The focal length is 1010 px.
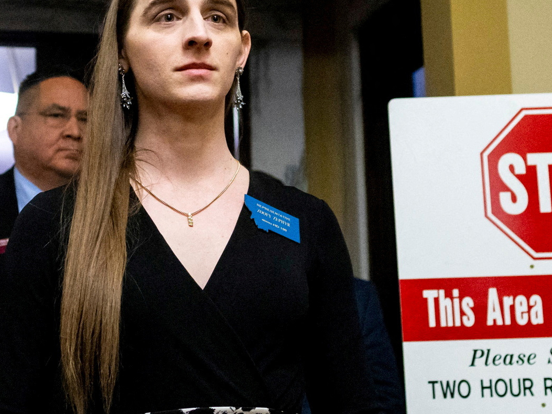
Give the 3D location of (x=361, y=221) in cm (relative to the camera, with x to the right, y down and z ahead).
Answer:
(38, 7, 455)

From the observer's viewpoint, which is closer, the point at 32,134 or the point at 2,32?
the point at 32,134

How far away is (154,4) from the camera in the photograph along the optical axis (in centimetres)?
134

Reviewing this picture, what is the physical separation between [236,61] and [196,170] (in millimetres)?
162

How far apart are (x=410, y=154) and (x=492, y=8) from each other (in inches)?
48.9

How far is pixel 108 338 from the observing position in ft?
3.91

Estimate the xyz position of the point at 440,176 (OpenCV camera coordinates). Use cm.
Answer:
(33, -6, 203)

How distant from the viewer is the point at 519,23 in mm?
3114

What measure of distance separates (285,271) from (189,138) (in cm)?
23

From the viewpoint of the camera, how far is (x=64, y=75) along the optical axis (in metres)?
2.89

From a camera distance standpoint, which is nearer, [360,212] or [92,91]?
[92,91]

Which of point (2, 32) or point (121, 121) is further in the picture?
point (2, 32)

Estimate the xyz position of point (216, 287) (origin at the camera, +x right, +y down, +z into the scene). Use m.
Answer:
(-0.07, 0.10, 1.24)

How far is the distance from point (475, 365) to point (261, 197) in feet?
2.57

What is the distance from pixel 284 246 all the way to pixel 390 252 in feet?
10.2

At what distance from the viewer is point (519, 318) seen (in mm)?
1987

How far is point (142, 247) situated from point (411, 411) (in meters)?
0.88

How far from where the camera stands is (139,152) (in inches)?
54.5

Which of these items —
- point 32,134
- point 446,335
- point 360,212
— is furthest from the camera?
point 360,212

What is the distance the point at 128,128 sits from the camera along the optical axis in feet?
4.67

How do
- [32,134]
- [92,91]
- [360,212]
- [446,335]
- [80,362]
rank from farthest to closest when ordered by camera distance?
[360,212]
[32,134]
[446,335]
[92,91]
[80,362]

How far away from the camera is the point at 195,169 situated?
4.48ft

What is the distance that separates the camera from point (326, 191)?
15.6ft
